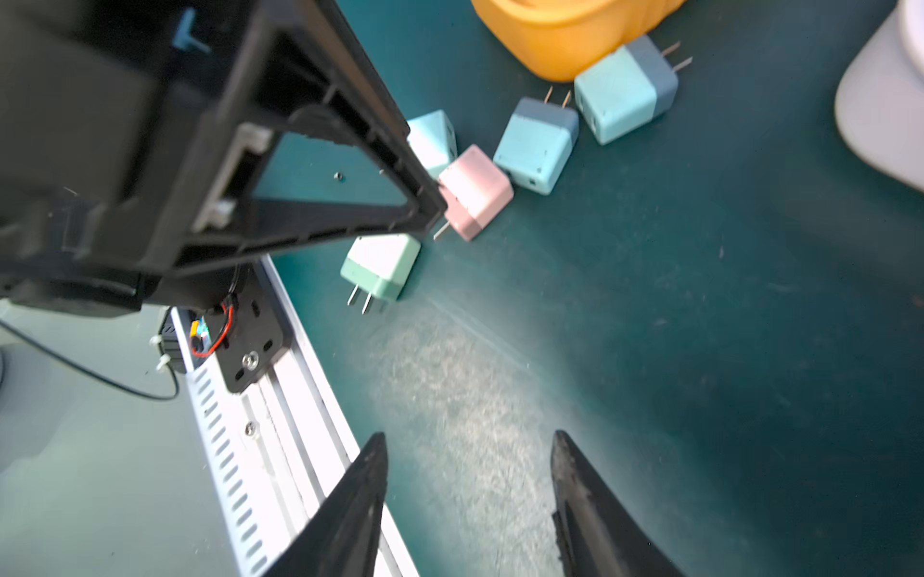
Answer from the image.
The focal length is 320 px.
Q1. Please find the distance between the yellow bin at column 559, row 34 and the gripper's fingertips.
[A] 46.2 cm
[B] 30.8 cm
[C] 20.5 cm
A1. [C]

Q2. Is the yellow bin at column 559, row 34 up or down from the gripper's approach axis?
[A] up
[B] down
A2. [A]

